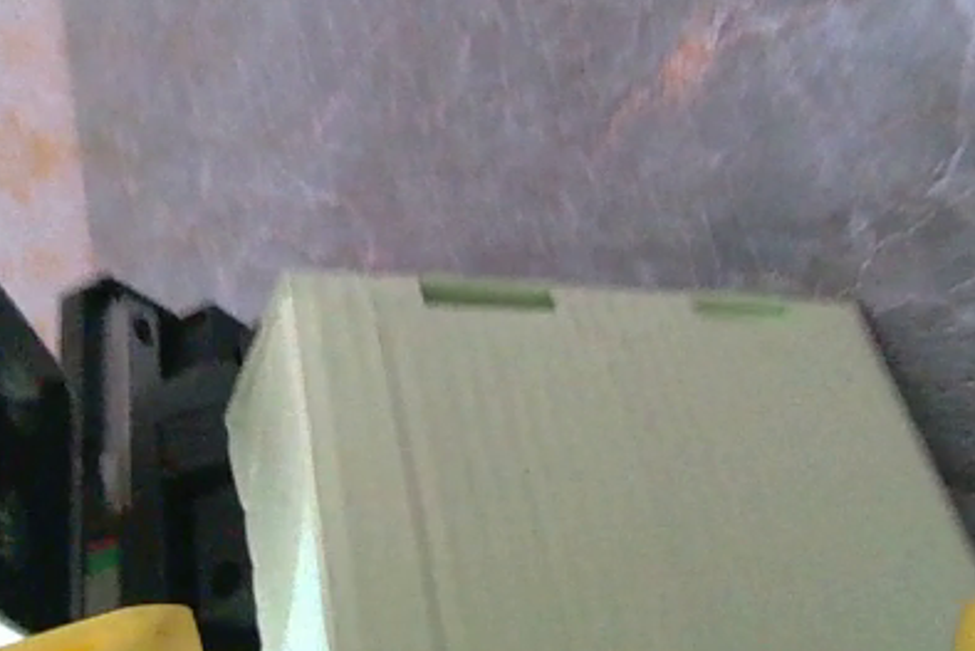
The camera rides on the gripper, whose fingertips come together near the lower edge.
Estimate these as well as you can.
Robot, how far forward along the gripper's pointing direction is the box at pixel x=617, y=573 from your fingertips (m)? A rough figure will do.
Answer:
Around 0.02 m forward.
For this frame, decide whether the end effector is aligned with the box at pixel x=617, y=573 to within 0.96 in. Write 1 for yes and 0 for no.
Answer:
1
